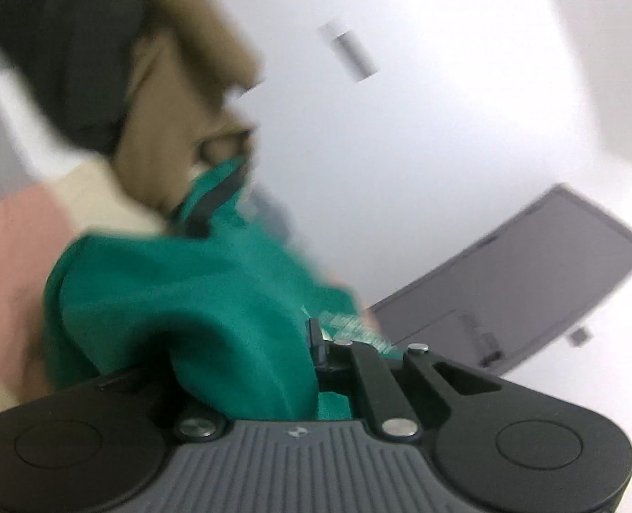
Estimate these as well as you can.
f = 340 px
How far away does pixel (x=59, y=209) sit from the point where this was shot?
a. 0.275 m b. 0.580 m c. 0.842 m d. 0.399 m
a

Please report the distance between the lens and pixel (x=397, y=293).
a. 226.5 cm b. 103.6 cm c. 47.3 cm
a

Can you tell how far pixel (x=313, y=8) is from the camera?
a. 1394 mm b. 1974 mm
a

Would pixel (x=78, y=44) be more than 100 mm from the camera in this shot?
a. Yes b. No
a

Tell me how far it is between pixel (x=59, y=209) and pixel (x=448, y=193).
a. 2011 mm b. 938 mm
a

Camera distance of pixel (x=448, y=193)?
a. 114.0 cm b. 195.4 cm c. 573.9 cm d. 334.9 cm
b

